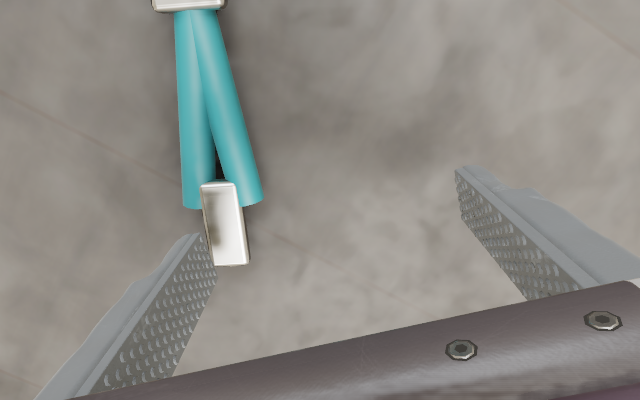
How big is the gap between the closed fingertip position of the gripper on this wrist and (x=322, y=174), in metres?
0.036

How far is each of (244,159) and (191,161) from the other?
0.078ft

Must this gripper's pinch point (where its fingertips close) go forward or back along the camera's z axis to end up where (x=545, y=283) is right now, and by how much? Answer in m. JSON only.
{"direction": "back", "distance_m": 0.080}

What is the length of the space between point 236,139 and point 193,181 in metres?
0.029

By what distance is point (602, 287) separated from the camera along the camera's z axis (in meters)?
0.069

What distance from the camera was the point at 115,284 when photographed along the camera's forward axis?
0.234 m

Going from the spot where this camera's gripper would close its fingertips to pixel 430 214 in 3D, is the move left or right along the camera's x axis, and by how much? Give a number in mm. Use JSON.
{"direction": "right", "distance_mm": 52}

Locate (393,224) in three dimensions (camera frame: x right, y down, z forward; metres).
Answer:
(0.038, 0.013, 0.221)

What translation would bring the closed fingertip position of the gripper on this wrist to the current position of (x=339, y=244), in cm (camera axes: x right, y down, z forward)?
(0.6, 1.2, 3.9)

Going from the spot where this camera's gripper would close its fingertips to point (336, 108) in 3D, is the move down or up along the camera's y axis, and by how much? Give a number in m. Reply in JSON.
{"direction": "up", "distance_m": 0.054}

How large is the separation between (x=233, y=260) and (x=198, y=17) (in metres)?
0.110

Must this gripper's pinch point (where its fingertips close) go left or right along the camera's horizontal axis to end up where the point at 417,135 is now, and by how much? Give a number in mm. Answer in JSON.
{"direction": "right", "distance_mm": 42}

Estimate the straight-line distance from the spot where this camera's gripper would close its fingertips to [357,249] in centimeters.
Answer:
4.5

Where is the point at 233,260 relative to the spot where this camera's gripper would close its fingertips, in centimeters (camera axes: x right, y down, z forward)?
(-4.7, 1.8, 2.5)

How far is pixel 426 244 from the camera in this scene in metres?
0.224

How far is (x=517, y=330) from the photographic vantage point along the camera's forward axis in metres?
0.065

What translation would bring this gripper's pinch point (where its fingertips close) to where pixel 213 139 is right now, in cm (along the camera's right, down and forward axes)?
(-5.4, -3.9, 1.1)

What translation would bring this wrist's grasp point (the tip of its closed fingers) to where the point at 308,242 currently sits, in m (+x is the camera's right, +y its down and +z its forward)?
(-0.011, 0.011, 0.039)

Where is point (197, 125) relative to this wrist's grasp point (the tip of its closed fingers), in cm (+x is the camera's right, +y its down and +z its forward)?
(-5.9, -4.4, 0.3)

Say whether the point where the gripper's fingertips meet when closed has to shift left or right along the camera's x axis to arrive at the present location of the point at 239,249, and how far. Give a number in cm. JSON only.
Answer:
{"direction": "left", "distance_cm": 4.4}
